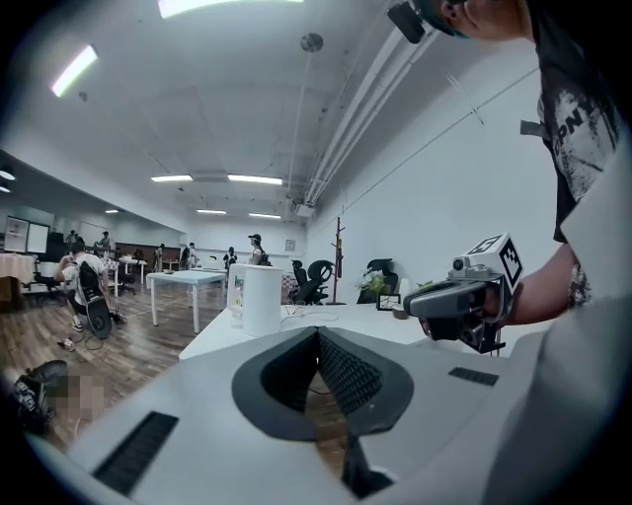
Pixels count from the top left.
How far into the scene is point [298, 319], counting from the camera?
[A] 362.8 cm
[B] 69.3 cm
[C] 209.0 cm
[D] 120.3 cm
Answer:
[B] 69.3 cm
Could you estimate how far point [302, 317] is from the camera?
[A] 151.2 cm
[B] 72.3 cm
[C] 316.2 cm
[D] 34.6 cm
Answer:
[B] 72.3 cm
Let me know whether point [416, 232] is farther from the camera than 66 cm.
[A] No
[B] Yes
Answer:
[B] Yes
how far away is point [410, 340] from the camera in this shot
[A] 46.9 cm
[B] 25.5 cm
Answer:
[A] 46.9 cm
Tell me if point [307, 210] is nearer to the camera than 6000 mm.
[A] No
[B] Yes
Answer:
[B] Yes
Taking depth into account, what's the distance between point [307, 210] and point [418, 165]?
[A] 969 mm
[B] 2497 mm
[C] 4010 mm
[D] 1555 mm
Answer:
[C] 4010 mm
